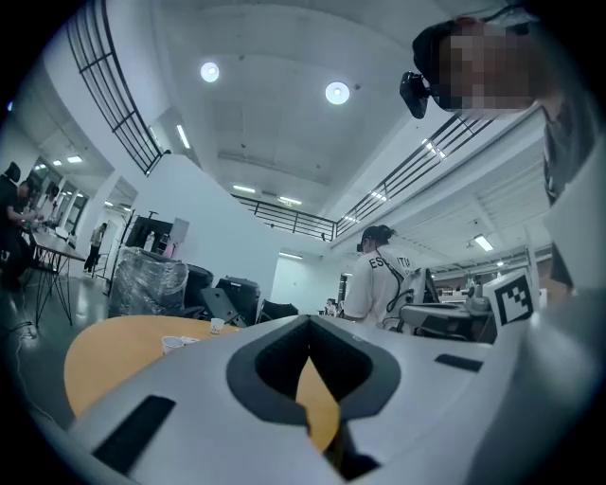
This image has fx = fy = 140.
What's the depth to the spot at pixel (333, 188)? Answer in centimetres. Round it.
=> Looks like 604 centimetres.
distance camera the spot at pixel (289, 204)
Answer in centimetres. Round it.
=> The camera is 714 centimetres from the spot at pixel (289, 204).
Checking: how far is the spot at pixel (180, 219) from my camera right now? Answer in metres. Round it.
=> 2.04 metres, roughly.
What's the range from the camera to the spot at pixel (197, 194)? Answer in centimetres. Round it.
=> Its depth is about 251 centimetres.
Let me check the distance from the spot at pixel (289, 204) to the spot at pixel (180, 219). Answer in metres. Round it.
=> Just about 5.52 metres.
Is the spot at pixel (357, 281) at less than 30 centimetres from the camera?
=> No.
